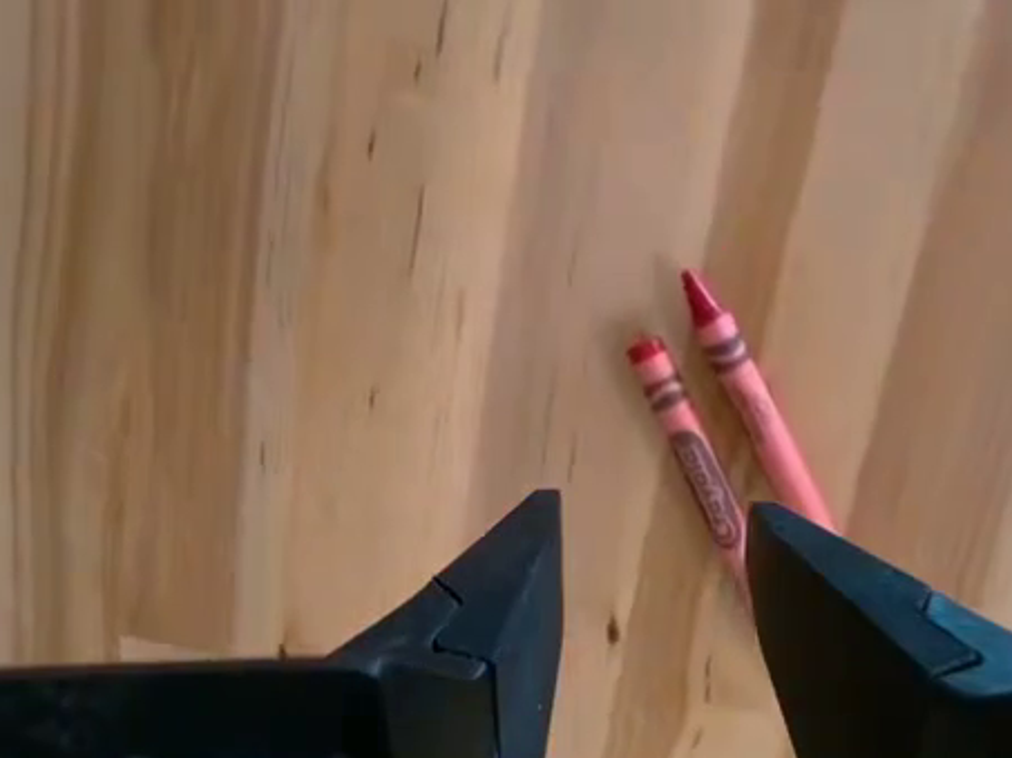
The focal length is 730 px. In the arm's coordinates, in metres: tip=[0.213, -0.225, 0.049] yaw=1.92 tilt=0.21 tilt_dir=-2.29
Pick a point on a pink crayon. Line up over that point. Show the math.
Pink crayon: pixel (718, 334)
Going straight down, the gripper lands at: (680, 441)
Error right in the image: about 0.008 m
Error up in the image: about 0.024 m
Image right, in the arm's axes = (cos(yaw), sin(yaw)) = (cos(1.92), sin(1.92)) = (-0.342, 0.940)
Image up, in the arm's axes = (-sin(yaw), cos(yaw)) = (-0.940, -0.342)
Move = error right * image right + error up * image up = 0.008 * (-0.342, 0.940) + 0.024 * (-0.940, -0.342) = (-0.025, -0.001) m
Goal = tip + move = (0.213, -0.225) + (-0.025, -0.001) = (0.188, -0.226) m
Distance to move = sqrt((-0.025)^2 + (-0.001)^2) = 0.025 m
Lined up to begin with (within 0.02 m)? 0.025 >= 0.02, so no
